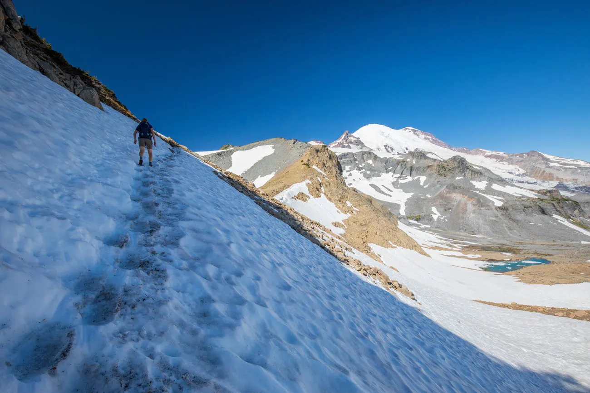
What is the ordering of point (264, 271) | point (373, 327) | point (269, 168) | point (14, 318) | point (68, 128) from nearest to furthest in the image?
1. point (14, 318)
2. point (264, 271)
3. point (373, 327)
4. point (68, 128)
5. point (269, 168)

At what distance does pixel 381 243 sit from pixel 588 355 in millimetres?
16806

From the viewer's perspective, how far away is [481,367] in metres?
7.45

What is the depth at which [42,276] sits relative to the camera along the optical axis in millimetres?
2223

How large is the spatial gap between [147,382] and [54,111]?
9.29m

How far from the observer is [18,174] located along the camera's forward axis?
11.8 ft

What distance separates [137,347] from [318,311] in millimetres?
3129

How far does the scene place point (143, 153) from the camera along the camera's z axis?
28.3ft

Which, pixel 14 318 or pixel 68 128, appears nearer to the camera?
pixel 14 318

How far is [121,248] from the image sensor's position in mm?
3367

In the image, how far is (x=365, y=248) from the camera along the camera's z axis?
925 inches

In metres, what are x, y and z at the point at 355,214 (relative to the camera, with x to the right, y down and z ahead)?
(8.22, 2.46, 30.94)

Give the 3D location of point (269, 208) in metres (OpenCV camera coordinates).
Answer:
(-1.56, 0.74, 13.84)

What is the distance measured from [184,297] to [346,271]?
8.35 m

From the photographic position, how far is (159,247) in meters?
3.69

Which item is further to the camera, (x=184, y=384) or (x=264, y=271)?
(x=264, y=271)

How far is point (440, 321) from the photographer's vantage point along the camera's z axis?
1115 centimetres

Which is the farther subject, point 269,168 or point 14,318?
point 269,168

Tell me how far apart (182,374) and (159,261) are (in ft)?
5.85

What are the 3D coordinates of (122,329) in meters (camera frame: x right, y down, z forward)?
(-1.66, 1.28, 2.20)

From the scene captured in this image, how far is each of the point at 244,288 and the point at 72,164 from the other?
4854mm

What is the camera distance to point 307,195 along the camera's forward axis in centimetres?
2870

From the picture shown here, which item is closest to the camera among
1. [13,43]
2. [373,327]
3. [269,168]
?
[373,327]
